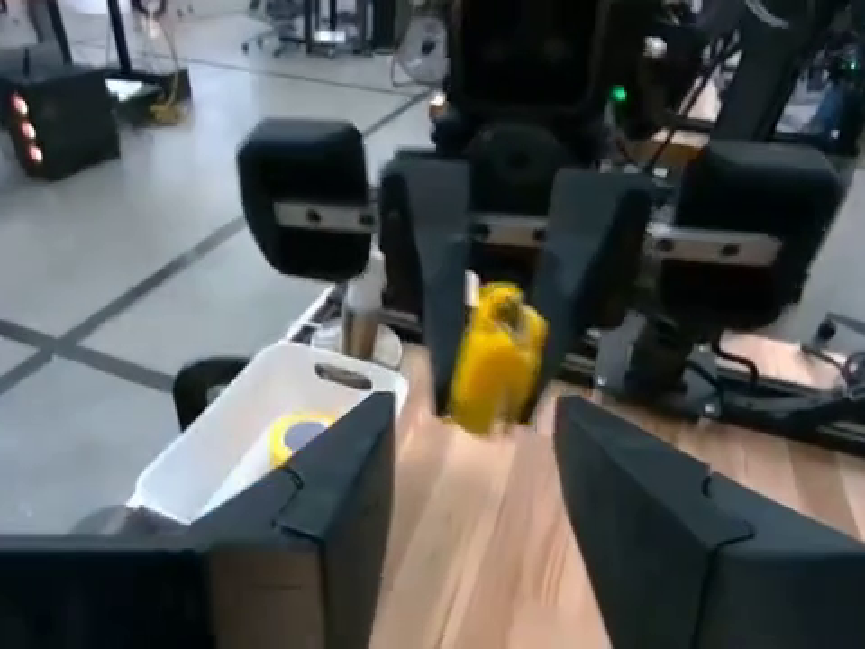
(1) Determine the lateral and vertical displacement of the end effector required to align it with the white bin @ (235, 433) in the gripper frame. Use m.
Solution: left 0.173 metres, down 0.195 metres
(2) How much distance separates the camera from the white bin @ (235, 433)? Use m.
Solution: around 0.492 metres
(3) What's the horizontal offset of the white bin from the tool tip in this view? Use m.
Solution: left 0.173 metres
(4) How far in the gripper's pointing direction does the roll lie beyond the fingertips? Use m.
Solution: around 0.026 metres
